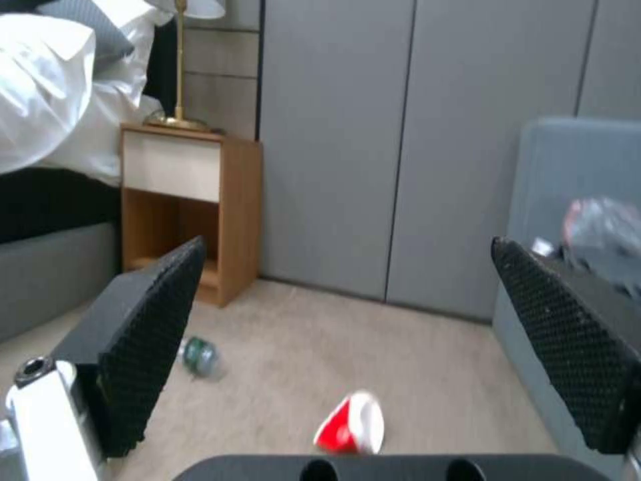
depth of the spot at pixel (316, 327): 107.3 cm
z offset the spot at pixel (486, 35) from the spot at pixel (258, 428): 39.3 cm
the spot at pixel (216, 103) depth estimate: 131.6 cm
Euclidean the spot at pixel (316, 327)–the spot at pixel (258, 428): 44.4 cm
